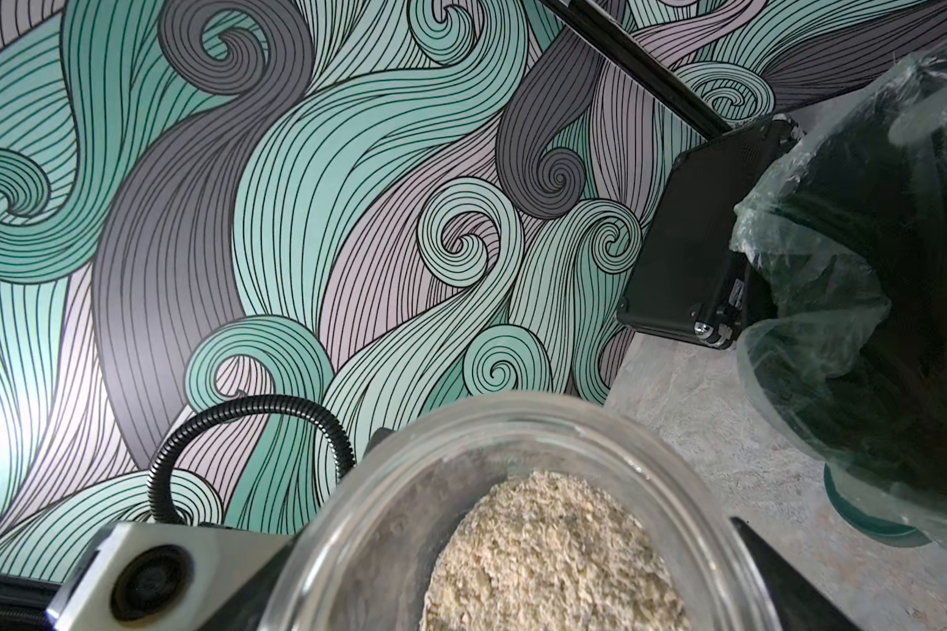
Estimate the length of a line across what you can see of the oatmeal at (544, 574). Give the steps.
Real size ≈ 4.5 cm
Opposite edges: (432, 574), (668, 574)
Size in pixels = 668 - 432 = 236 px
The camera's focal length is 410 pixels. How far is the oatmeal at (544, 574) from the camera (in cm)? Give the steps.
Distance = focal length × real size / size in pixels = 410 × 4.5 / 236 = 7.8 cm
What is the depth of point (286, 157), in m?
0.571
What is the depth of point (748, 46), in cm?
57.7
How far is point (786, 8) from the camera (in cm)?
50.3
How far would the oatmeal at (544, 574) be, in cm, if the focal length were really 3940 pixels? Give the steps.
Distance = focal length × real size / size in pixels = 3940 × 4.5 / 236 = 75.1 cm
